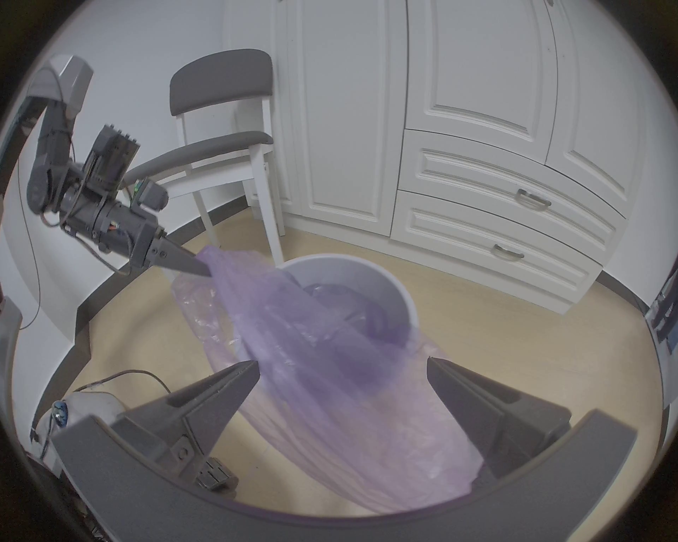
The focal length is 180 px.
Q1. How far away does point (261, 143) sit from the point where this was shot? I need it in inches.
A1. 12 inches

Q2. How far apart, point to point, are point (352, 280) and point (332, 144)? I need it in inches.
A2. 19 inches

Q3. Estimate the distance between the camera and point (267, 192). I need it in inches.
A3. 15 inches

Q4. Where along the depth axis is point (228, 201), counting from the camera? I need it in inches.
A4. 40 inches

Q5. From the camera, how far is point (454, 273)? I need it in inches.
A5. 24 inches

Q6. Report the depth value at point (352, 280). I need it in inches.
A6. 13 inches

Q7. Calculate the distance from point (454, 273) to point (267, 192). I need it in inches.
A7. 26 inches

Q8. How far back from the lens is point (332, 144)? I need it in inches.
A8. 21 inches

